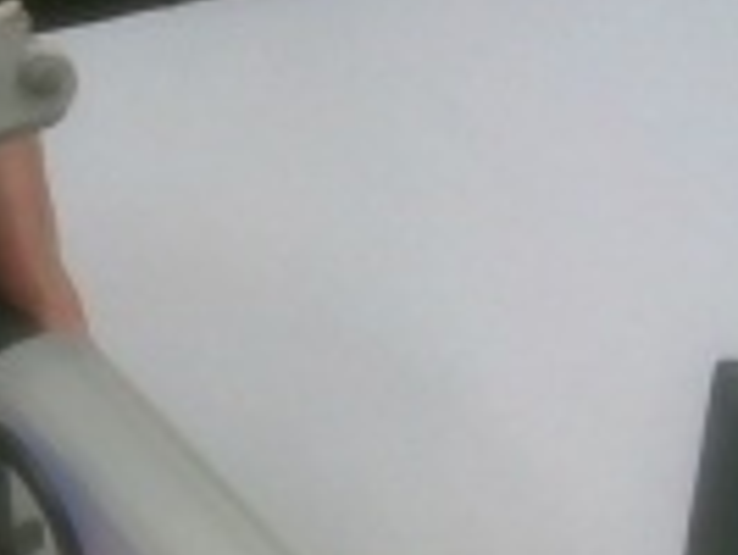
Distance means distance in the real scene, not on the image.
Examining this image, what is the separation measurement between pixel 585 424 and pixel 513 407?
0.020m

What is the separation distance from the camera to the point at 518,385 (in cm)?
36.1

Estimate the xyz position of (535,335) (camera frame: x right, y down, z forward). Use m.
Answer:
(0.048, 0.018, 0.376)

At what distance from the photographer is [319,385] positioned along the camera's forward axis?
14.11 inches

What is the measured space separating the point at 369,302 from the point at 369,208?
0.156 feet

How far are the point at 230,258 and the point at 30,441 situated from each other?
30.4 centimetres

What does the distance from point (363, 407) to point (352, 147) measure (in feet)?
0.412

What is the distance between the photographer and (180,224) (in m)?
0.411

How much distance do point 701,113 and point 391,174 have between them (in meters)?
0.116

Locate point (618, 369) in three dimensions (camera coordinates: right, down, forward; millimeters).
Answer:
(71, 27, 368)

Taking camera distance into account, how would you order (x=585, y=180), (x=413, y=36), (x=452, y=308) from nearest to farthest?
(x=452, y=308), (x=585, y=180), (x=413, y=36)

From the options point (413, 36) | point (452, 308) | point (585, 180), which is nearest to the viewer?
point (452, 308)

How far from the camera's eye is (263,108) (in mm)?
461

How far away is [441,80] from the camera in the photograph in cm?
47.7

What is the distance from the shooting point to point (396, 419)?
350mm

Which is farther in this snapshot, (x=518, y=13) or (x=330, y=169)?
(x=518, y=13)

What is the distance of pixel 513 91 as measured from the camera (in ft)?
1.544

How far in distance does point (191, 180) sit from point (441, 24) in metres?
0.136

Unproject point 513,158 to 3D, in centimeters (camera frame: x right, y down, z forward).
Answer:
(4.9, -4.1, 44.2)

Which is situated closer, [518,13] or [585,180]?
[585,180]

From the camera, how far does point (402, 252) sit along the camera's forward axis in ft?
1.321

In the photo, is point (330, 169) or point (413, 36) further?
point (413, 36)

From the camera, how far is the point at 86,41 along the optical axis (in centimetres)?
49.5
